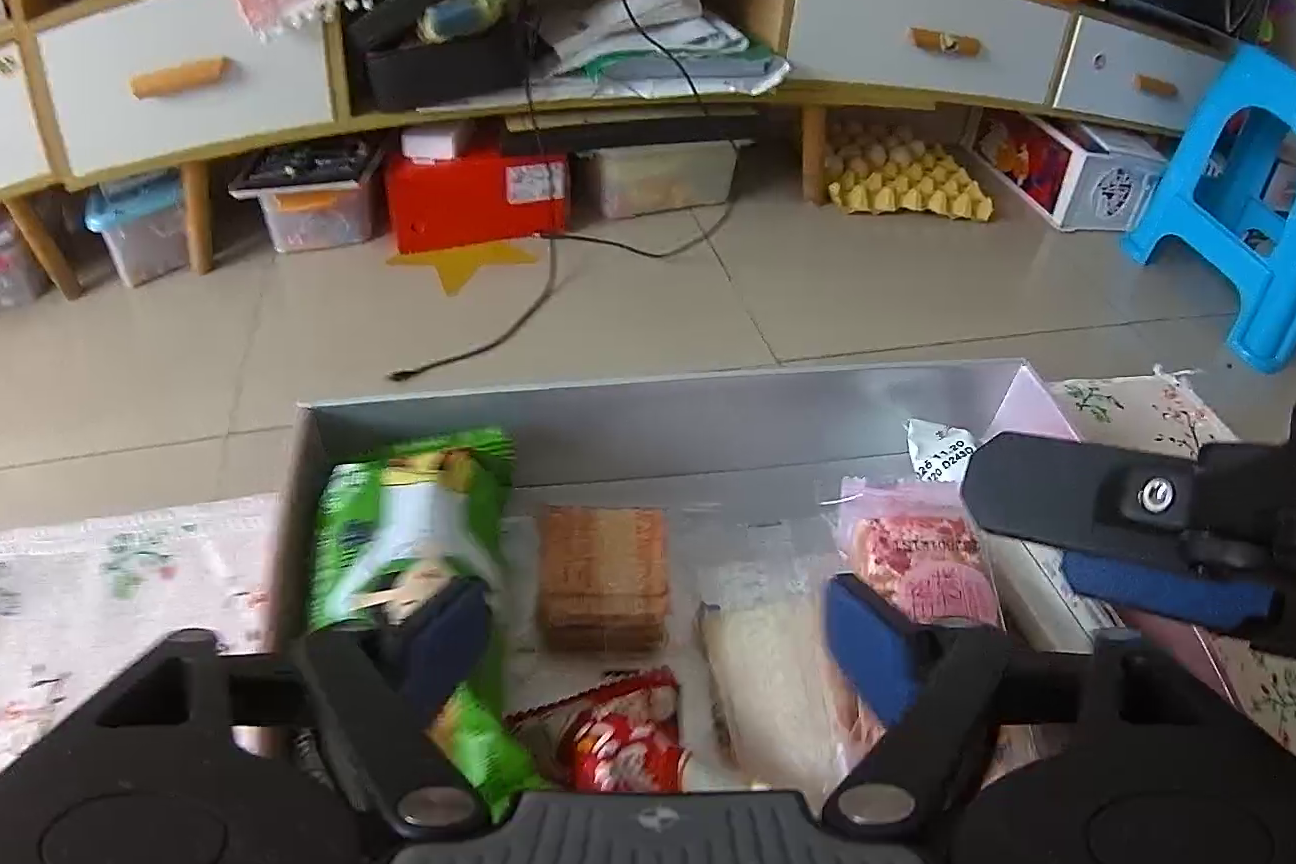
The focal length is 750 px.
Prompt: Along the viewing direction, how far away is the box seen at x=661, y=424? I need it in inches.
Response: roughly 9.1in

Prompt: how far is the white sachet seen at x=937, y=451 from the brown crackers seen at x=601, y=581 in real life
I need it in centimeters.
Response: roughly 11.8cm

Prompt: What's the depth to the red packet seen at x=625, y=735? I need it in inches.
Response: roughly 6.1in

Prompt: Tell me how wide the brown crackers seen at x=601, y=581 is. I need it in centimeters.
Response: roughly 3.5cm

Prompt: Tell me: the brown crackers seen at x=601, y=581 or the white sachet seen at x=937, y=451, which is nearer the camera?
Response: the brown crackers

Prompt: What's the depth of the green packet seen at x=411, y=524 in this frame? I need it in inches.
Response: roughly 6.8in

